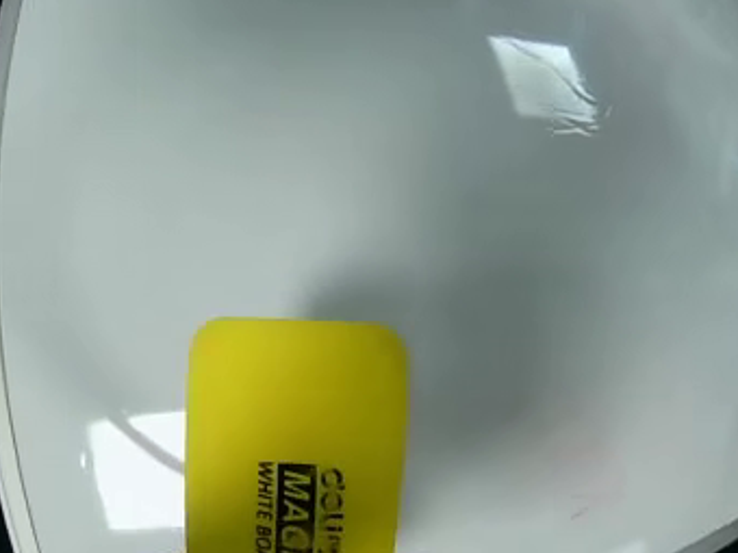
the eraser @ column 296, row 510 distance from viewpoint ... 81 millimeters
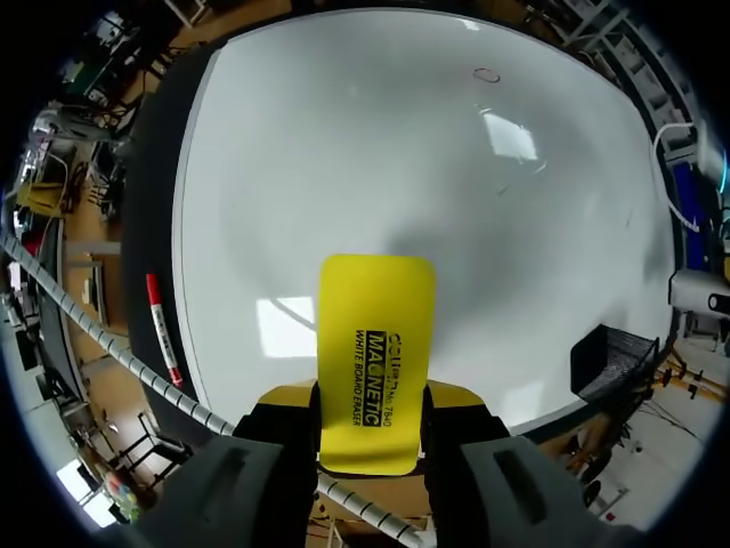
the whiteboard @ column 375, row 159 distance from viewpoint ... 191 millimeters
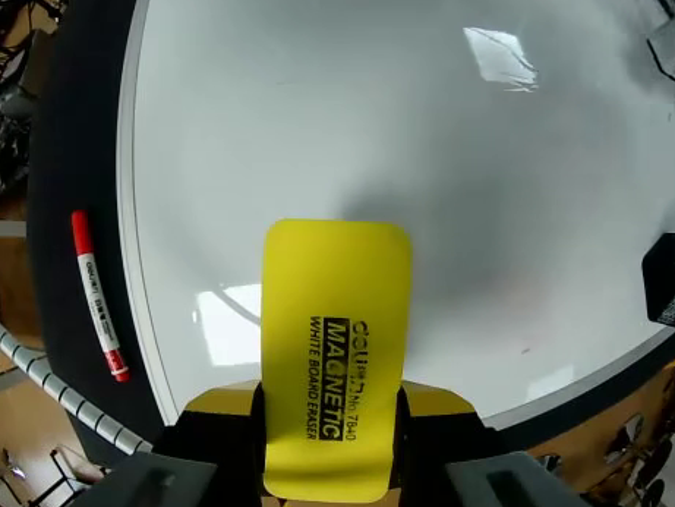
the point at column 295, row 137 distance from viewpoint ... 185 millimeters
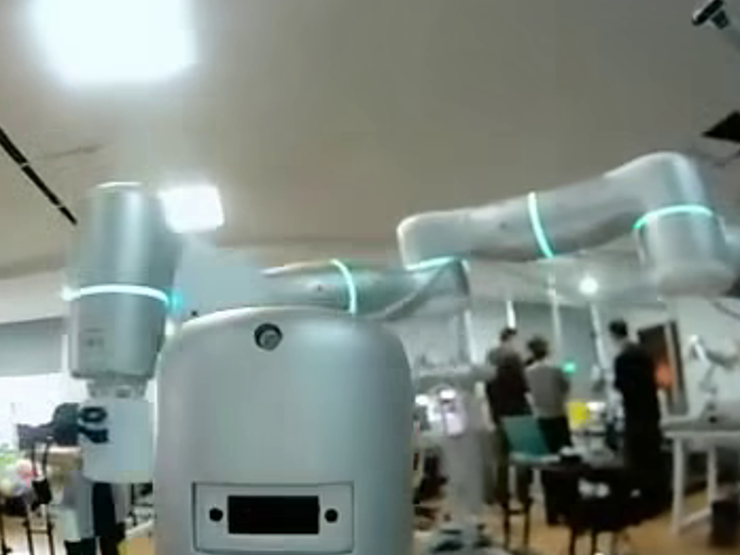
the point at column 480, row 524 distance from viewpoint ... 2029 millimeters
